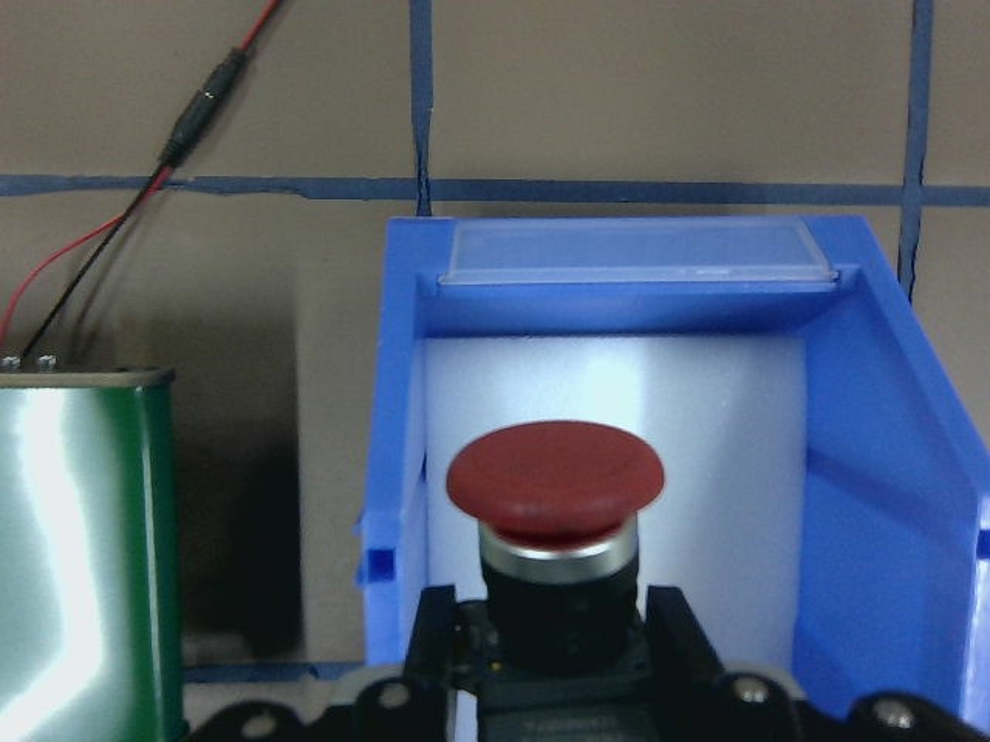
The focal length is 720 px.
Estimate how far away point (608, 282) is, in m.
0.281
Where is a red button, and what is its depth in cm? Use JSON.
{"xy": [551, 483], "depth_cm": 13.2}
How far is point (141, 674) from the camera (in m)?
0.286
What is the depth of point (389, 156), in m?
0.337
